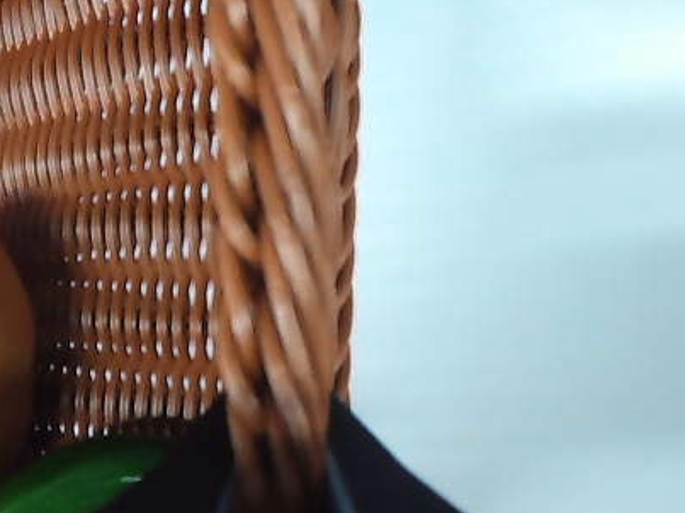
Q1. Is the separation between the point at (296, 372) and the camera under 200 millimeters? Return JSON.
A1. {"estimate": true}

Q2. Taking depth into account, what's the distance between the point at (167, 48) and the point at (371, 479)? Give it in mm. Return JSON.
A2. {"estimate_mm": 134}

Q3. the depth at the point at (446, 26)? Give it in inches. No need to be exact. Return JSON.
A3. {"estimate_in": 12}

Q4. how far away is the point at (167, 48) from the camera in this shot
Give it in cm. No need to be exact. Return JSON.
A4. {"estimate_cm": 19}

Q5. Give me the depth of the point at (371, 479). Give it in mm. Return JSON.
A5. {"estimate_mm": 94}

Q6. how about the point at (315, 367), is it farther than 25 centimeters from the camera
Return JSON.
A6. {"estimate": false}

